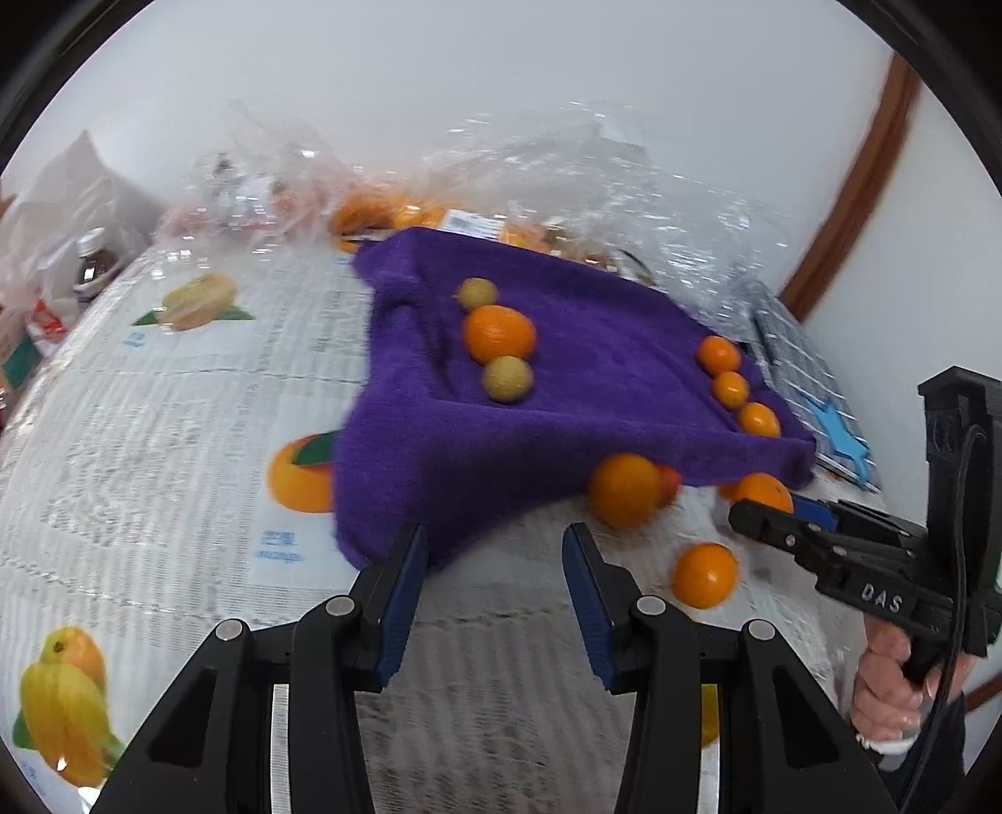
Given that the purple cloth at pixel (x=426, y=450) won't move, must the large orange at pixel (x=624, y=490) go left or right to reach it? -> left
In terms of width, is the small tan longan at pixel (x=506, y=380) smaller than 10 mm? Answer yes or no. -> no
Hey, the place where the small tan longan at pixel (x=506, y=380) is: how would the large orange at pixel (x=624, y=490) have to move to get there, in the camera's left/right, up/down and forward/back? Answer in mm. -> left by 51, up by 51 and forward by 30
